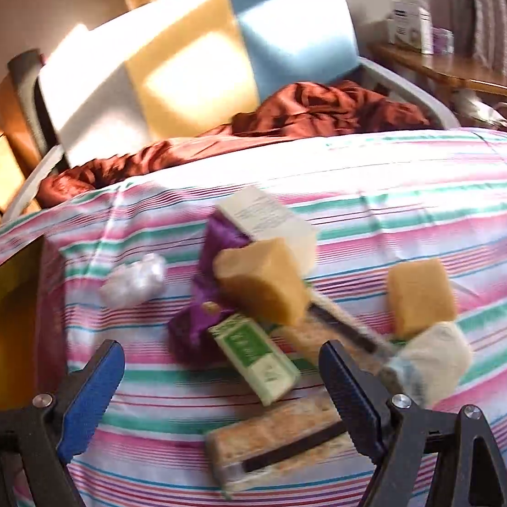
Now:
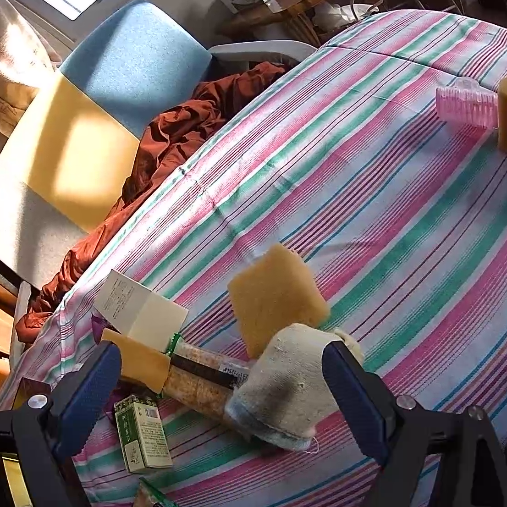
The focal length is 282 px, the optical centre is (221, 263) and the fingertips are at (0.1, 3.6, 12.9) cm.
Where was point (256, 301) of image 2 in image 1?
[418, 293]
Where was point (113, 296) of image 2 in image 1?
[255, 210]
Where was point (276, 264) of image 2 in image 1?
[437, 272]
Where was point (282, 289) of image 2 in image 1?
[439, 294]
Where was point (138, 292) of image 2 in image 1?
[297, 221]
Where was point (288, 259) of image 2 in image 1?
[445, 274]
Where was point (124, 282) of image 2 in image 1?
[275, 203]
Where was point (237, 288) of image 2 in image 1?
[402, 274]
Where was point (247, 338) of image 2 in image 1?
[400, 316]
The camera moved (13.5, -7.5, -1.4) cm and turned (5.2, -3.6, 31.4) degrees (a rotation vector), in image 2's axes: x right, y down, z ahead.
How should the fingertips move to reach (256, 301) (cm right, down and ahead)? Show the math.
Match in image 1: (418, 293)
Lens distortion: too large to triangulate
Estimated depth ≈ 18.6 cm
Right of the camera = (x - centre x) × depth / focal length = (256 - 221) × 18.6 / 282 = 2.3 cm
Down from the camera = (y - centre y) × depth / focal length = (301 - 263) × 18.6 / 282 = 2.5 cm
From the fingertips = (right, down, depth) - fingertips = (2.3, 2.5, 18.6) - (0.1, 3.6, 12.9) = (2.2, -1.1, 5.7) cm
If I closed now, would that point be between the fingertips? no
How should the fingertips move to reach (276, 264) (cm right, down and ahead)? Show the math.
Match in image 1: (437, 272)
Lens distortion: too large to triangulate
Estimated depth ≈ 18.9 cm
Right of the camera = (x - centre x) × depth / focal length = (276 - 221) × 18.9 / 282 = 3.7 cm
Down from the camera = (y - centre y) × depth / focal length = (264 - 263) × 18.9 / 282 = 0.1 cm
From the fingertips = (right, down, depth) - fingertips = (3.7, 0.1, 18.9) - (0.1, 3.6, 12.9) = (3.6, -3.5, 6.0) cm
If I closed now, would that point be between the fingertips? no
